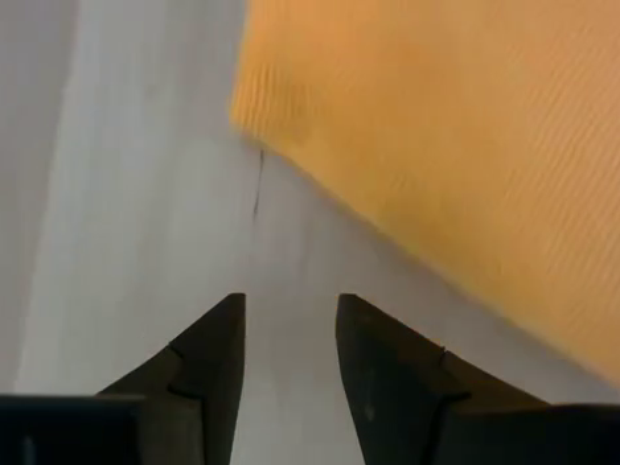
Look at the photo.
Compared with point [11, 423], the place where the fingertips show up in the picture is higher.
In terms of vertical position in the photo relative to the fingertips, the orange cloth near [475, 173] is further up.
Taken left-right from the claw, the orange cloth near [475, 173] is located 0.053 m right.
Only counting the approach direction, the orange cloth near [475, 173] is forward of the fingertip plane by 0.024 m.
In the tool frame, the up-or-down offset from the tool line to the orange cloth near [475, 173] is 0.033 m up.
